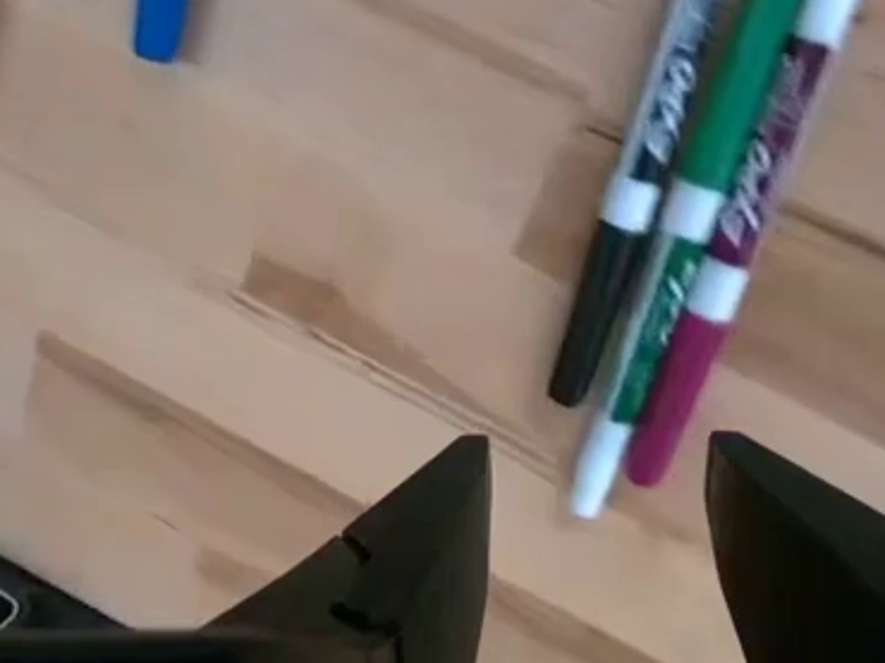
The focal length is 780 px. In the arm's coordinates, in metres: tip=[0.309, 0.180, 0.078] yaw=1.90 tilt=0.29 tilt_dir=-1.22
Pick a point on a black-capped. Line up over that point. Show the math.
Black-capped: at (618, 281)
Spot straight below the gripper: (672, 302)
Error right in the image ≈ -0.014 m
Error up in the image ≈ 0.004 m
Image right, in the arm's axes = (cos(yaw), sin(yaw)) = (cos(1.90), sin(1.90)) = (-0.323, 0.946)
Image up, in the arm's axes = (-sin(yaw), cos(yaw)) = (-0.946, -0.323)
Move = error right · image right + error up · image up = -0.014 · (-0.323, 0.946) + 0.004 · (-0.946, -0.323) = (0.001, -0.015) m
New position = tip + move = (0.309, 0.180) + (0.001, -0.015) = (0.310, 0.165) m
Length of the move = √(0.001² + (-0.015)²) = 0.015 m
Lined up before moving (within 0.02 m)? 0.015 < 0.02, so yes
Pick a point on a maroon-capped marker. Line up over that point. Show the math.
Maroon-capped marker: at (713, 343)
Spot straight below the gripper: (672, 302)
Error right in the image ≈ 0.009 m
Error up in the image ≈ -0.010 m
Image right, in the arm's axes = (cos(yaw), sin(yaw)) = (cos(1.90), sin(1.90)) = (-0.323, 0.946)
Image up, in the arm's axes = (-sin(yaw), cos(yaw)) = (-0.946, -0.323)
Move = error right · image right + error up · image up = 0.009 · (-0.323, 0.946) + (-0.010) · (-0.946, -0.323) = (0.007, 0.012) m
New position = tip + move = (0.309, 0.180) + (0.007, 0.012) = (0.316, 0.192) m
Length of the move = √(0.007² + 0.012²) = 0.014 m
Lined up before moving (within 0.02 m)? 0.014 < 0.02, so yes
